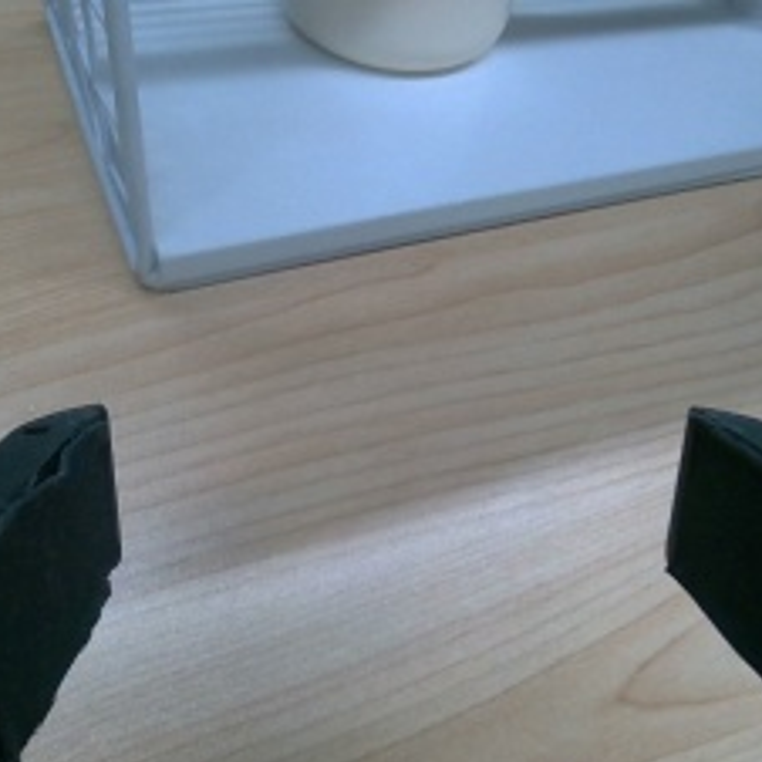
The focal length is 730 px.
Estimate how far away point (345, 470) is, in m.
0.179
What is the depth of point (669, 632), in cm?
16.4
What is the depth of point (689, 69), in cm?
28.2
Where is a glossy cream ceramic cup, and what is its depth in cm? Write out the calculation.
Location: (396, 35)
Edge pixels: (305, 37), (497, 37)
Span in pixels = 497 − 305 = 192 px
Actual span ≈ 6.8 cm
Depth = focal length × actual span / span in pixels = 730 × 6.8 / 192 = 25.9 cm
